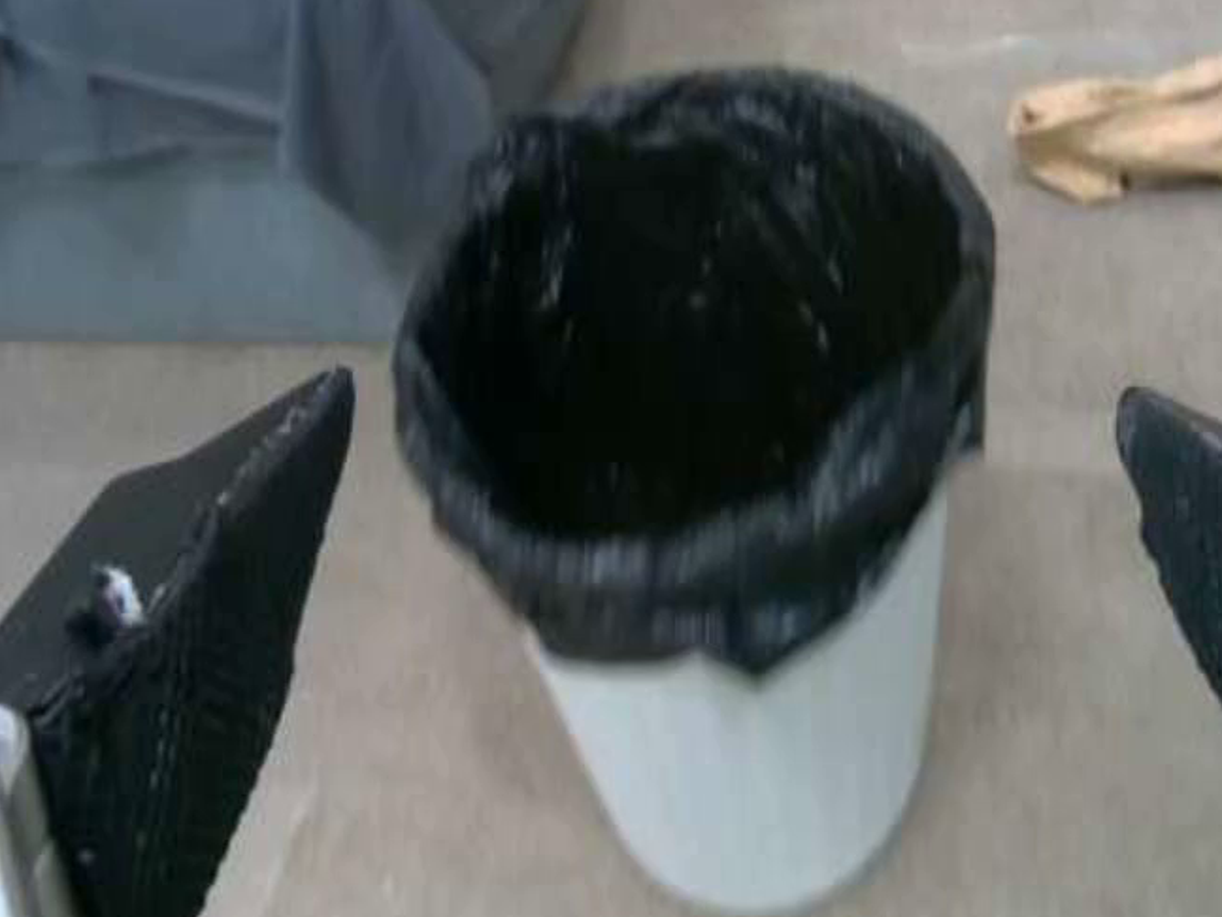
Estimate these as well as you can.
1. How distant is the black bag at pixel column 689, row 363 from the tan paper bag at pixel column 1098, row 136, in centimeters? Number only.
41.4
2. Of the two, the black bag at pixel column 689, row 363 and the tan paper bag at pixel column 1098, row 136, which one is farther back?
tan paper bag
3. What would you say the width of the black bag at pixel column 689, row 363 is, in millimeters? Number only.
234
